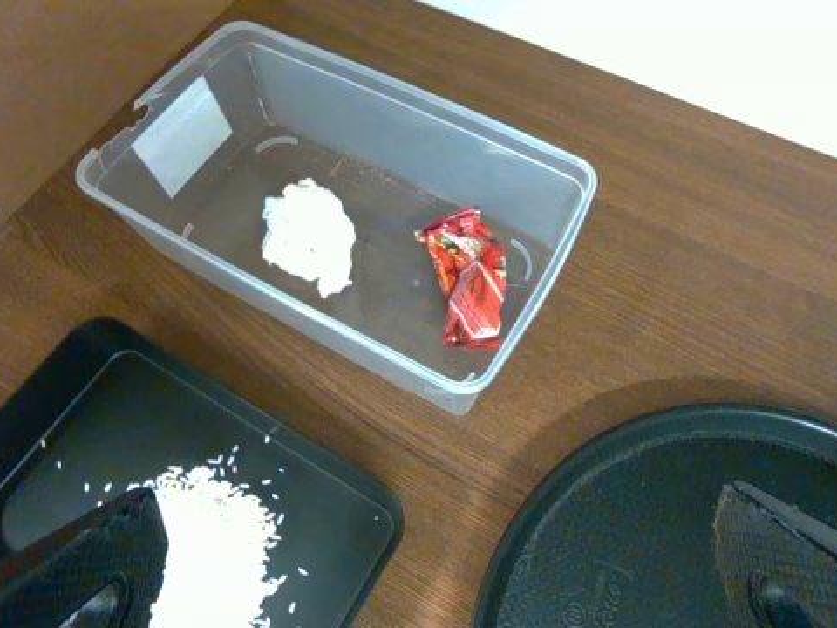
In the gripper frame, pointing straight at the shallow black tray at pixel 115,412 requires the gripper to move down.
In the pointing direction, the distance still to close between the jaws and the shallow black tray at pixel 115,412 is 0.258 m.
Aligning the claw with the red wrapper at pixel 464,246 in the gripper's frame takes 0.014 m to the right and 0.070 m down.
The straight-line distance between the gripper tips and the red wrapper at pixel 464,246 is 0.344 m.
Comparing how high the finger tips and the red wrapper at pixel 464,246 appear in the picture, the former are lower.
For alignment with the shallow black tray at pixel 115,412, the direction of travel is left.
